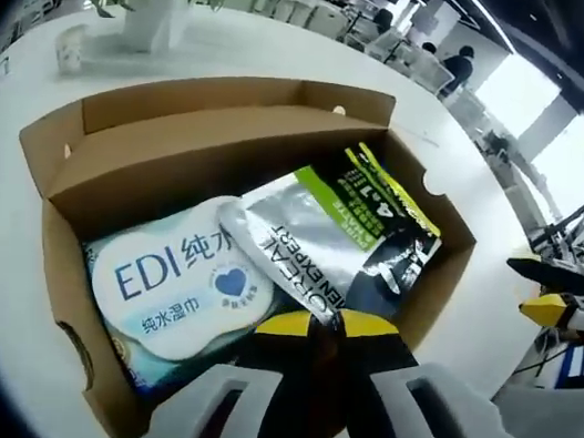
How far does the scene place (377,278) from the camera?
13.9cm

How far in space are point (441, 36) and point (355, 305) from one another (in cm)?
667.5

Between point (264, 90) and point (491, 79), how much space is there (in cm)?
612.3

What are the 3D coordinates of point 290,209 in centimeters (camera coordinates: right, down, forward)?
(-0.1, -0.6, 14.5)

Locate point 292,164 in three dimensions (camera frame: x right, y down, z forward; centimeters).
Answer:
(0.0, -4.2, 17.8)

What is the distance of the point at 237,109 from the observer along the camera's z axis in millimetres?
246

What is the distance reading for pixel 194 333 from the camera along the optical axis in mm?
97

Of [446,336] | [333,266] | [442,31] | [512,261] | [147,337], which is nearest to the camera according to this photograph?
[147,337]

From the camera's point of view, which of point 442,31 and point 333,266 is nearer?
point 333,266

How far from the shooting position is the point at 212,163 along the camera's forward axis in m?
0.133

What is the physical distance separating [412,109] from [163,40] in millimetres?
685

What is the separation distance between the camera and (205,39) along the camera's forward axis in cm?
38.9

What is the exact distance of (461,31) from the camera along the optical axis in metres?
3.267

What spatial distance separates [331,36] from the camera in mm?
2341

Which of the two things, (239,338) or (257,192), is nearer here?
(239,338)

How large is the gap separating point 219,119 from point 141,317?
0.552ft

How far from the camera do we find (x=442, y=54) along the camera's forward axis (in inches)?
148.08
